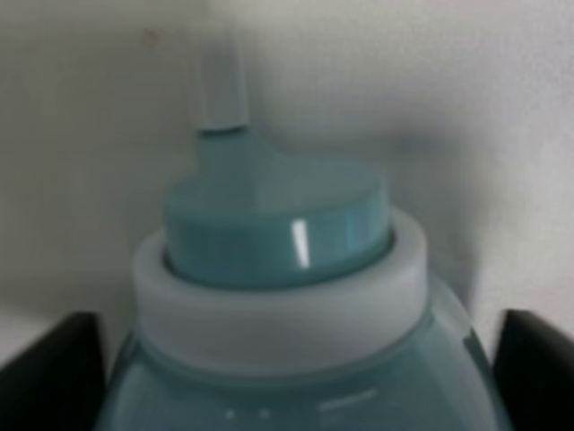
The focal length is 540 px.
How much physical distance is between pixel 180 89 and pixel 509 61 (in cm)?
6.7

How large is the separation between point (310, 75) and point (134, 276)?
6.1 cm

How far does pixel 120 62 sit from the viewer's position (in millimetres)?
111

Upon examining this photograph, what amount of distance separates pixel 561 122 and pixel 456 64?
0.03 meters

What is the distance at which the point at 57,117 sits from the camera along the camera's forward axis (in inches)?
4.52

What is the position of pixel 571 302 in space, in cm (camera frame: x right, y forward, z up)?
(6.8, 12.9, -2.0)

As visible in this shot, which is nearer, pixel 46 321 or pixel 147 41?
pixel 147 41

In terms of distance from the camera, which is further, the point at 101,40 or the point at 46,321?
the point at 46,321

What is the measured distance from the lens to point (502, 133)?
11.5cm

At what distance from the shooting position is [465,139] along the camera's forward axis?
0.12m

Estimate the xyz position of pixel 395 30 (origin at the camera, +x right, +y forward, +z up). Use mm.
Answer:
(22, 109, 37)

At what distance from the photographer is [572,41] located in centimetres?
10.9

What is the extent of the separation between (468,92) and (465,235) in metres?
0.03

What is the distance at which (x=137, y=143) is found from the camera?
0.383 ft

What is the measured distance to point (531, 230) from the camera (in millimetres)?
123

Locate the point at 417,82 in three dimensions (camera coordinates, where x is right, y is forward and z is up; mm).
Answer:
(27, 112, 28)

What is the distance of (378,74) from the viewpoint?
0.11 m

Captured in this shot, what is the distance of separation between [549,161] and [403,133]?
32mm

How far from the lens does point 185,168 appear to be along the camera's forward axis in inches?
4.69

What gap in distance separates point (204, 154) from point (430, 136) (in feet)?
0.16
